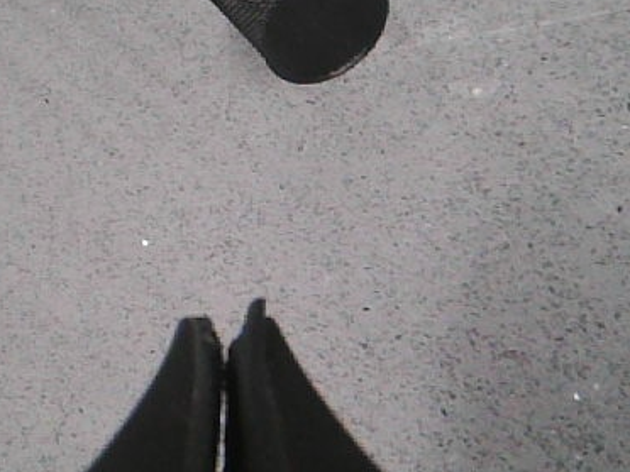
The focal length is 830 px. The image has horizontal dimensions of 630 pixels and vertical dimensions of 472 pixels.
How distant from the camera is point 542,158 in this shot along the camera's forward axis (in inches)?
15.63

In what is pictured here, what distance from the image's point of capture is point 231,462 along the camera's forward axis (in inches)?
4.15

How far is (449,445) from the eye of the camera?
371 millimetres

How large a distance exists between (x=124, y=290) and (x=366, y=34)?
0.201 m

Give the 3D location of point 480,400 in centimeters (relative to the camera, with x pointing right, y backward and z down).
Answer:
(6.8, -37.1, 6.8)

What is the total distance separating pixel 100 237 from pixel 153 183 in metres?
0.047

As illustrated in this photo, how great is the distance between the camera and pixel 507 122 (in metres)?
0.412

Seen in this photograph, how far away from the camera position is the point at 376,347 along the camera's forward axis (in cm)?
40.0

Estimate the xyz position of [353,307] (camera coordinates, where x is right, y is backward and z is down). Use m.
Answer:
(0.018, -0.413, 0.034)

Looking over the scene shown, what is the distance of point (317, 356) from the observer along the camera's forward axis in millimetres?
412

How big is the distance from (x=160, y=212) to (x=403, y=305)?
0.167 metres

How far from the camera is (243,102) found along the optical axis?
0.495m

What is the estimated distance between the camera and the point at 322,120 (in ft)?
1.516

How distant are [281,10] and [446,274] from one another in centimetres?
15.2

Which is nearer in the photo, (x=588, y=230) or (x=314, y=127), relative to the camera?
(x=588, y=230)

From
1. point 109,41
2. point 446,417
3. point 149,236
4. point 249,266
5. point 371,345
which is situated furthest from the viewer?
point 109,41

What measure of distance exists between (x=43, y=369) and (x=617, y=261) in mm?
315

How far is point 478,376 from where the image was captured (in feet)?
1.230

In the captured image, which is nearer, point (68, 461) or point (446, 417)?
point (446, 417)

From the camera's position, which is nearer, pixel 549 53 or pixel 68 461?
pixel 549 53

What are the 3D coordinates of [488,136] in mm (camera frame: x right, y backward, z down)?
(84, -414, -49)

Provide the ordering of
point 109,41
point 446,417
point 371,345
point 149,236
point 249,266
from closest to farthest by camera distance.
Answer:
point 446,417
point 371,345
point 249,266
point 149,236
point 109,41

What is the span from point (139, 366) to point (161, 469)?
392mm
